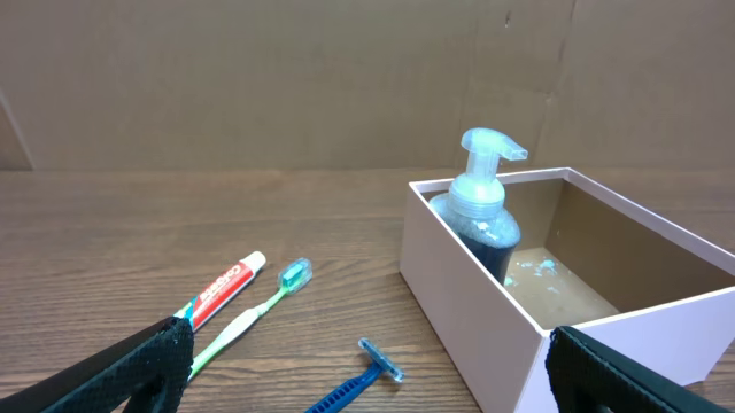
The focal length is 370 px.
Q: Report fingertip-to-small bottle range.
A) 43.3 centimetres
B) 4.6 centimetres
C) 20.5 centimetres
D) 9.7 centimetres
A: C
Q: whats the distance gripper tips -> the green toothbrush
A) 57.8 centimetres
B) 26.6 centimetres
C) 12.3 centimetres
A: B
